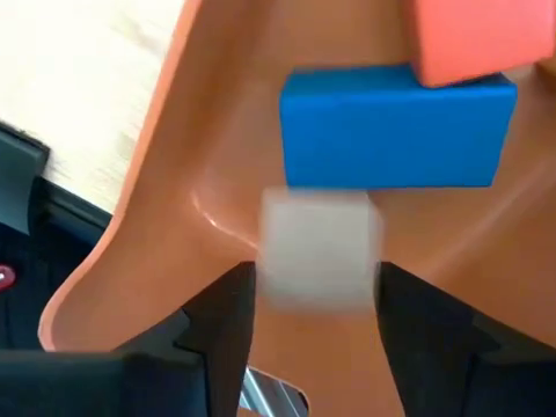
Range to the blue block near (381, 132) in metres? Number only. 0.101
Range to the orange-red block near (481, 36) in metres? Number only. 0.087
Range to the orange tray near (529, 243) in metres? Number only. 0.138
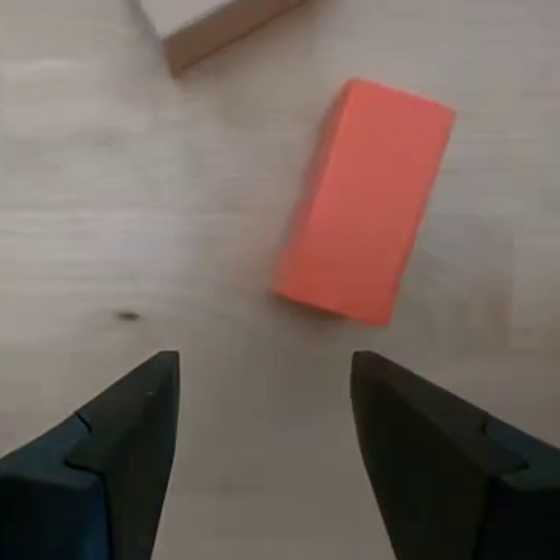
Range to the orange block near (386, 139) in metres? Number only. 0.135
